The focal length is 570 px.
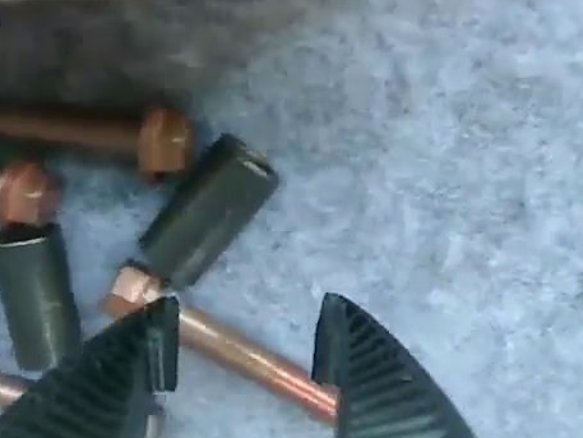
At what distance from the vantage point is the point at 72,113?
136 mm

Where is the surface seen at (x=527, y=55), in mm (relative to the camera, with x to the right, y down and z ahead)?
(53, -37, 134)

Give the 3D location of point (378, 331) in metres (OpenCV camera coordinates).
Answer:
(0.017, 0.022, 0.115)

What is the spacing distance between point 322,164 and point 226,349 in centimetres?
5.5

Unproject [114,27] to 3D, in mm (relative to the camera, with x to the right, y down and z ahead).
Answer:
(-43, -46, 136)

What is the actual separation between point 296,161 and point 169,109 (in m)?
0.034

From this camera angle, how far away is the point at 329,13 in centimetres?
13.2

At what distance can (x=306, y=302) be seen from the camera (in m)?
0.155

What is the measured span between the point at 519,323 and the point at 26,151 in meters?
0.135

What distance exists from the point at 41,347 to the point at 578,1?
0.496 feet

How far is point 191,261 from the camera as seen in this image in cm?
13.8

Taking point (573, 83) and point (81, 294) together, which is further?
point (81, 294)

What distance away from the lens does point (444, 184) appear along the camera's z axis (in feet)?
0.474

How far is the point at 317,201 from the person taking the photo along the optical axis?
147mm

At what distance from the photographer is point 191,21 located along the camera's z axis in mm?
134

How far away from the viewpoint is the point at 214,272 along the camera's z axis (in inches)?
6.06

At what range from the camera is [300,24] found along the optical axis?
0.134 metres

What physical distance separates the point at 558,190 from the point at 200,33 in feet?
0.308

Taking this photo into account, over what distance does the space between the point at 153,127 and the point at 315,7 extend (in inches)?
1.82
